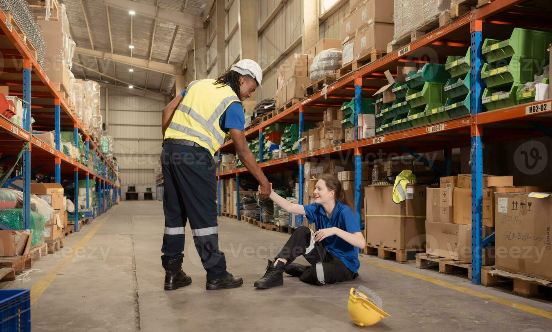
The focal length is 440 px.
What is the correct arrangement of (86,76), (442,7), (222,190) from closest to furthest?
(442,7) < (222,190) < (86,76)

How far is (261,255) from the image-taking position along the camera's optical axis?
19.5 ft

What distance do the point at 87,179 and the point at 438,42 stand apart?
922 centimetres

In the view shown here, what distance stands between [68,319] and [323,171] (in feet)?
18.3

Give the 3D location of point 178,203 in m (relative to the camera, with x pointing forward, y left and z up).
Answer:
(3.85, 0.85, -0.33)

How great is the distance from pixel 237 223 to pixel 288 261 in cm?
781

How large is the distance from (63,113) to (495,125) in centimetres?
797

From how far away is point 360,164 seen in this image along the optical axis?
247 inches

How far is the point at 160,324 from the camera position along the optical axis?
2.82 m

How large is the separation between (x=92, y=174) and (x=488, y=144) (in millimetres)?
10672

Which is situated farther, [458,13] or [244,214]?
[244,214]

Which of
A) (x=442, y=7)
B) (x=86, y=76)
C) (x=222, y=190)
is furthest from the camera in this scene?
(x=86, y=76)

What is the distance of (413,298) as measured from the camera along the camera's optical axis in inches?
141

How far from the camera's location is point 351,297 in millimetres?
2786

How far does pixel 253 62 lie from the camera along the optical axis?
4061 millimetres

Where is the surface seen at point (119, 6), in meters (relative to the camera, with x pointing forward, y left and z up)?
(20.73, 7.37, 7.48)

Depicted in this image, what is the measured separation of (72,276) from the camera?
4485mm

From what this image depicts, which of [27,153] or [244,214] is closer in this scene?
[27,153]

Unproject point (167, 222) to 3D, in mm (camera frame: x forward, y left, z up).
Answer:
(3861, 953, -497)

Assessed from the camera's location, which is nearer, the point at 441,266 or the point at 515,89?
the point at 515,89

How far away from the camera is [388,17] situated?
5.99m

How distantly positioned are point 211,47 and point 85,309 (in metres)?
20.6

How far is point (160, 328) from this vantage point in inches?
108
